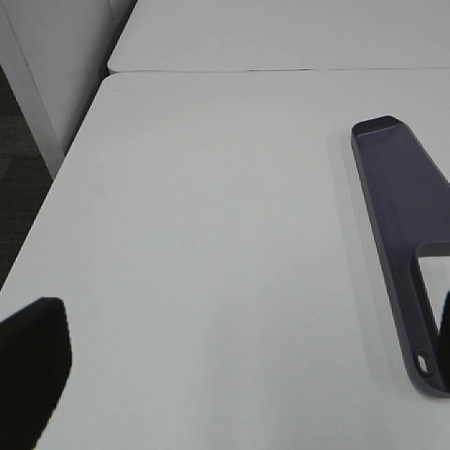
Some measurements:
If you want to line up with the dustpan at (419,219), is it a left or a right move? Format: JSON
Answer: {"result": "right"}
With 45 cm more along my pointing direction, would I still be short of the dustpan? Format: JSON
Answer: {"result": false}
